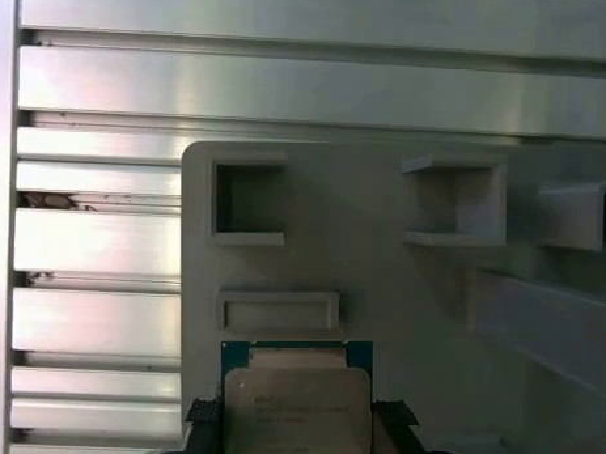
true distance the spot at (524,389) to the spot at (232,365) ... 0.184 m
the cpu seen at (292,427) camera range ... 0.145 m
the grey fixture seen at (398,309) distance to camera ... 0.259 m
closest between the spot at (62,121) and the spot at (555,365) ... The spot at (555,365)
